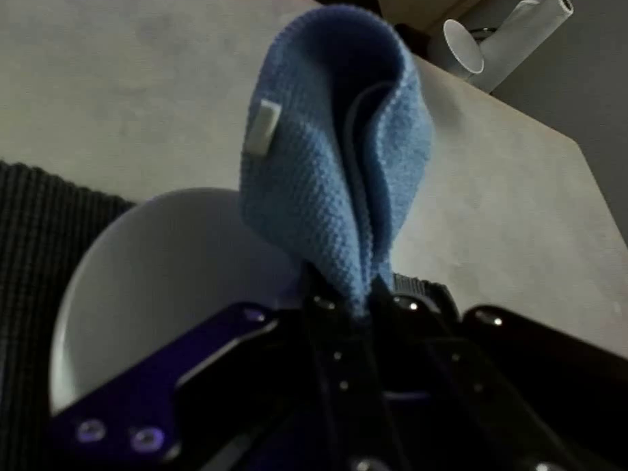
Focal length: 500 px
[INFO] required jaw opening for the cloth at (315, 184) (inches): 2
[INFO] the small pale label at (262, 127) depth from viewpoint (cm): 13
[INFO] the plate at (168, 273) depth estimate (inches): 7
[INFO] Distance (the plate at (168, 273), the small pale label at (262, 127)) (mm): 63
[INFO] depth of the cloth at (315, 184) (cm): 13
